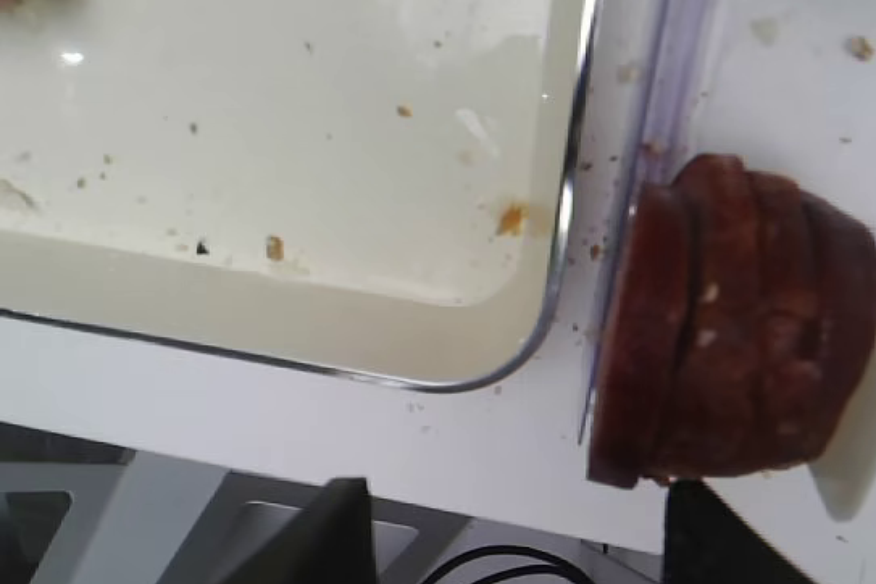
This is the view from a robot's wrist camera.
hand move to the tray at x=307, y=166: 2in left, 2in up and 4in forward.
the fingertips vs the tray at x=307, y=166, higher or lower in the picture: Lower.
